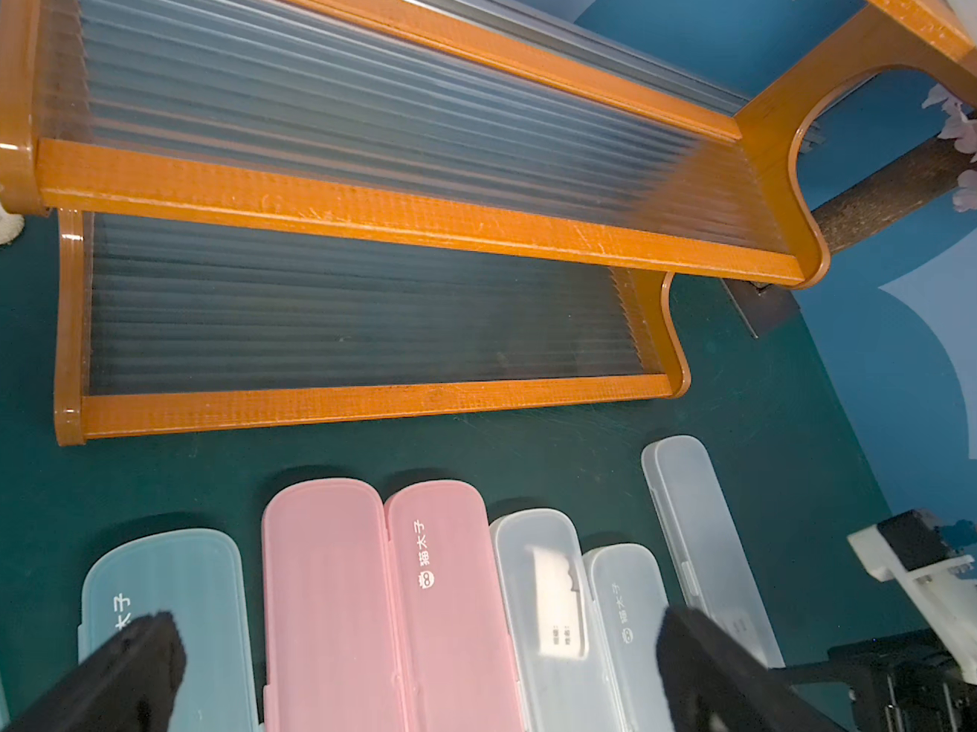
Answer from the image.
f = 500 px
sideways and up-down TCP shift to the pink case near (392, 665):
left 1.6cm, then down 20.0cm
forward distance from the fingertips along the approach axis to the pink case near (392, 665):
11.3cm
the light blue case near (173, 572) depth:
25.5cm
sideways move to the light blue case near (173, 572):
left 12.6cm
